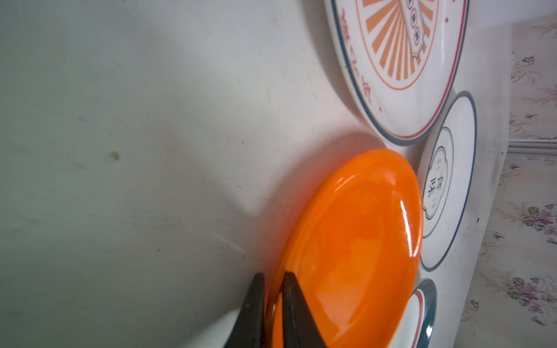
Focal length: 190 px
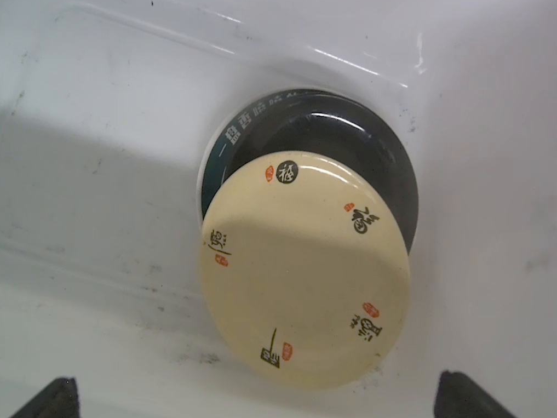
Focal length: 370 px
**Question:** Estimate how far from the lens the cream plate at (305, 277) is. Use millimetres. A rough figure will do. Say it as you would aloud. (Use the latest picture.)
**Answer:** two hundred forty-one millimetres

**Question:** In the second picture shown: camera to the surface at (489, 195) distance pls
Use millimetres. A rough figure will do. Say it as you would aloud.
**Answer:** two hundred fifty-one millimetres

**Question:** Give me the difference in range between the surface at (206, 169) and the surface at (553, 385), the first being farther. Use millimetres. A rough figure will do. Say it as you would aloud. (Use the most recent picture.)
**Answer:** ninety-nine millimetres

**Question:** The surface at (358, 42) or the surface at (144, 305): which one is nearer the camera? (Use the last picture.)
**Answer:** the surface at (144, 305)

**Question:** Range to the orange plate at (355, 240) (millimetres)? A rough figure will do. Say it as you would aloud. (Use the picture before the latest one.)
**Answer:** one hundred twenty-nine millimetres

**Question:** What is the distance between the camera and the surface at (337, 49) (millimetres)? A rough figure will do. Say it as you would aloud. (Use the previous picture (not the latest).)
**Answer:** eighty-five millimetres

